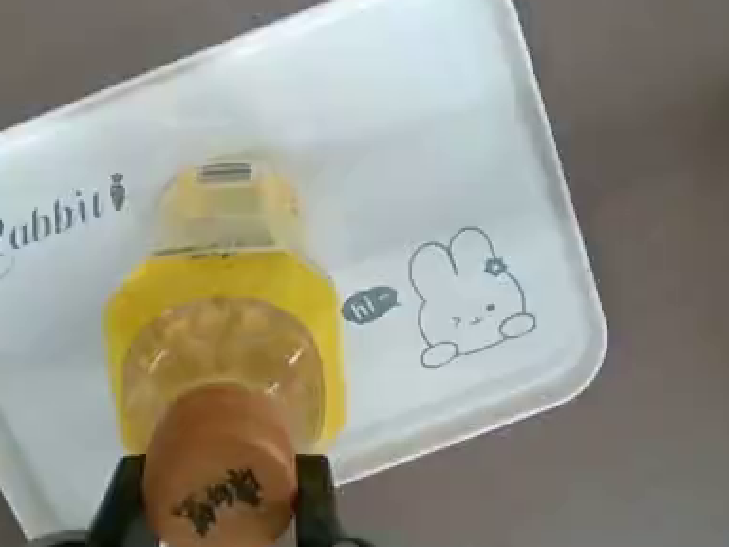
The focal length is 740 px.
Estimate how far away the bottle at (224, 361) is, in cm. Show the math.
Real span: about 5.8 cm
Edges: (110, 371), (341, 352)
Span in the image = sqrt((341 - 110)^2 + (371 - 352)^2) = 232 px
Depth = focal length * real span / span in the image = 740 * 5.8 / 232 = 18.5 cm
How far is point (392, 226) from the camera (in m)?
0.349
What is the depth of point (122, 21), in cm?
32.5
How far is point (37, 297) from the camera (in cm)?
35.1
